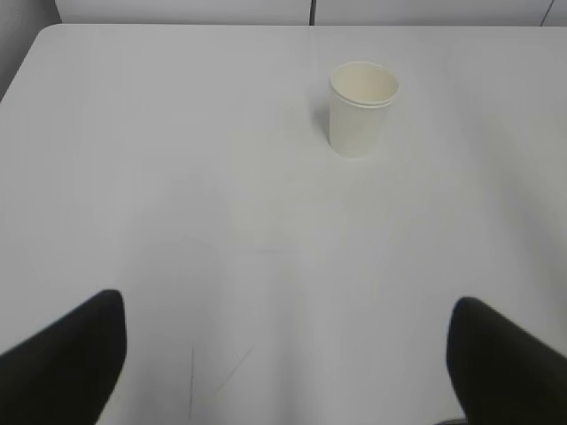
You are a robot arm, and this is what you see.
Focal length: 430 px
> I wonder if the point at (x=69, y=66) is further away from the camera than the point at (x=452, y=34).
nope
> I wonder if the point at (x=135, y=21) is further away from the camera than the point at (x=438, y=400).
yep
> I wonder if the point at (x=286, y=379) is further away from the camera than the point at (x=396, y=153).
nope
> Looking at this photo, what's the depth of the point at (x=433, y=374)?
325mm
> Give me the direct distance from the point at (x=433, y=374) to the point at (x=69, y=66).
557mm
> What is the direct line distance between the point at (x=396, y=153) and the point at (x=438, y=400)?
263mm
